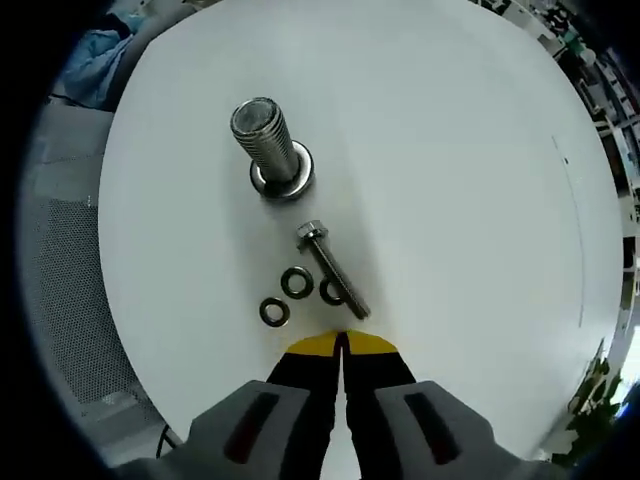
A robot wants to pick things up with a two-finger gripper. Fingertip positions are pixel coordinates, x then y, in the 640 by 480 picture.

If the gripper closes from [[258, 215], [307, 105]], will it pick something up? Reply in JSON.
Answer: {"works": true}

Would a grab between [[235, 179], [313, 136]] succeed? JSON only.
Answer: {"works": true}

